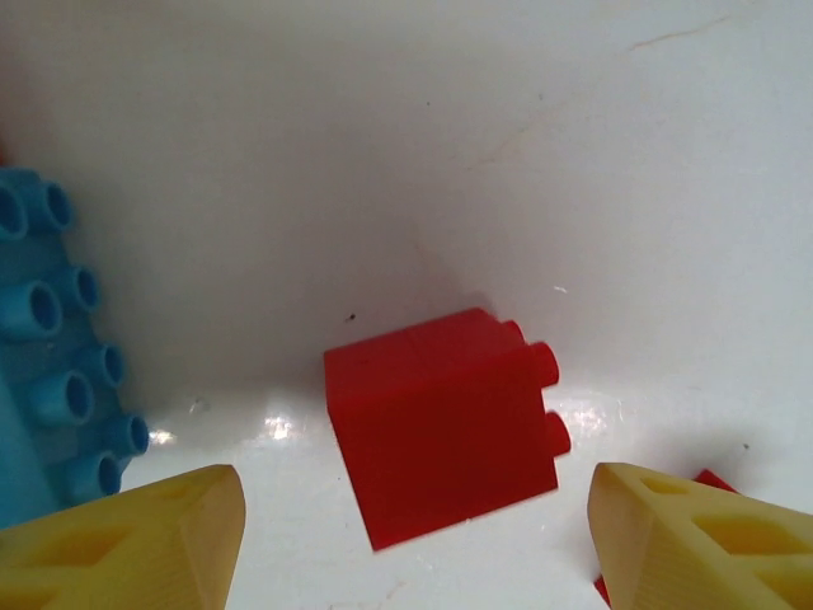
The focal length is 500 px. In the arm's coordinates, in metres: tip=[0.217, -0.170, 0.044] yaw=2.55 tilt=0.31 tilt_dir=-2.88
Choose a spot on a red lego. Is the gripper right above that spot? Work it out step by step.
Red lego: pixel (447, 435)
Going straight down, the gripper lands at: (415, 490)
Error right in the picture: about 0.006 m
Error up in the picture: about 0.011 m
Picture right, in the arm's axes = (cos(yaw), sin(yaw)) = (cos(2.55), sin(2.55)) = (-0.830, 0.558)
Picture up, in the arm's axes = (-sin(yaw), cos(yaw)) = (-0.558, -0.830)
Move = error right * picture right + error up * picture up = 0.006 * (-0.830, 0.558) + 0.011 * (-0.558, -0.830) = (-0.011, -0.006) m
New position = tip + move = (0.217, -0.170) + (-0.011, -0.006) = (0.206, -0.176) m
Length of the move = sqrt((-0.011)^2 + (-0.006)^2) = 0.013 m
Lined up (within 0.02 m)? 0.013 < 0.02, so yes
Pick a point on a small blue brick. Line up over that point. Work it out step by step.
Small blue brick: pixel (69, 441)
Going straight down, the gripper lands at: (415, 490)
Error right in the picture: about -0.060 m
Error up in the picture: about 0.013 m
Picture right, in the arm's axes = (cos(yaw), sin(yaw)) = (cos(2.55), sin(2.55)) = (-0.830, 0.558)
Picture up, in the arm's axes = (-sin(yaw), cos(yaw)) = (-0.558, -0.830)
Move = error right * picture right + error up * picture up = -0.060 * (-0.830, 0.558) + 0.013 * (-0.558, -0.830) = (0.043, -0.044) m
New position = tip + move = (0.217, -0.170) + (0.043, -0.044) = (0.260, -0.214) m
Length of the move = sqrt(0.043^2 + (-0.044)^2) = 0.062 m
Already lined up (within 0.02 m)? 0.062 >= 0.02, so no
